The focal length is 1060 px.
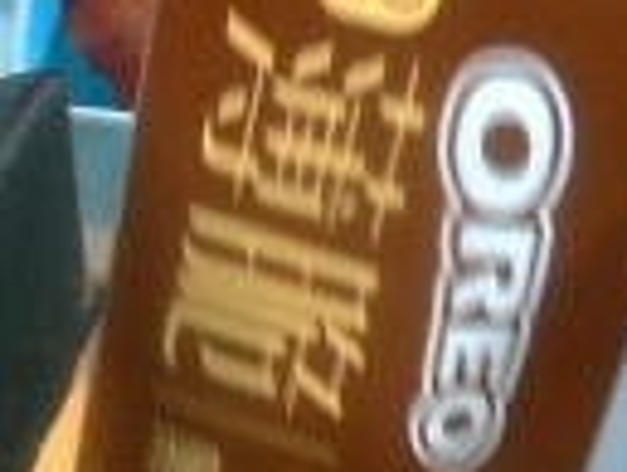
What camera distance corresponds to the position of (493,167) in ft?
0.358

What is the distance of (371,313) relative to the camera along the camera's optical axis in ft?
0.369

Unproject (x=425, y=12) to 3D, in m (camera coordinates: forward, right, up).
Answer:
(0.098, 0.010, 0.021)

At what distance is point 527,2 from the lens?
0.343ft

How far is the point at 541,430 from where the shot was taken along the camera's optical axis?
0.376ft

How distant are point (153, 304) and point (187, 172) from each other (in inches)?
0.57

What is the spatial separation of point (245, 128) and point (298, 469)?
41mm

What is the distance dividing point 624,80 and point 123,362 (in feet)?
0.192

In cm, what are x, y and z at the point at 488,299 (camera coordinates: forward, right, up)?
(11.2, 1.9, -0.7)

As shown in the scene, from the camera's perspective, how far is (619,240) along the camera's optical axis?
0.100 meters

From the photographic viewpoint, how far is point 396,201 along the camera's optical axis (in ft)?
0.343

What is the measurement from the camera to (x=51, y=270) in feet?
0.337

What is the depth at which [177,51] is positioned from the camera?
4.08 inches

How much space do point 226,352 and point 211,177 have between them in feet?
0.061

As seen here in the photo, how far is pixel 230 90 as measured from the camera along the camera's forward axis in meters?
0.102

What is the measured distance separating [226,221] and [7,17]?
0.200 metres

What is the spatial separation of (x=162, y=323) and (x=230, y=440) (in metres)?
0.017

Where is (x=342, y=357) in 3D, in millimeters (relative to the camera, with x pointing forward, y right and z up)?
(116, 3, -13)
